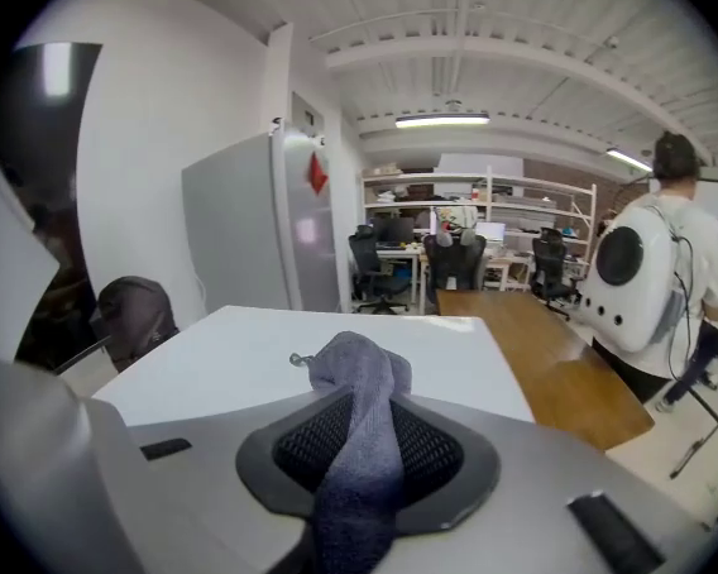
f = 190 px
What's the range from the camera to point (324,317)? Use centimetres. 27.4 centimetres.
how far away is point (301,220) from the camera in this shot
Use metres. 0.685 metres.
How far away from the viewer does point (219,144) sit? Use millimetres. 786 millimetres.
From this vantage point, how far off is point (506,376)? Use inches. 5.2 inches.
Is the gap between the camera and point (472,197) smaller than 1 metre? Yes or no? No.
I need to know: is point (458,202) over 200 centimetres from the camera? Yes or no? Yes.
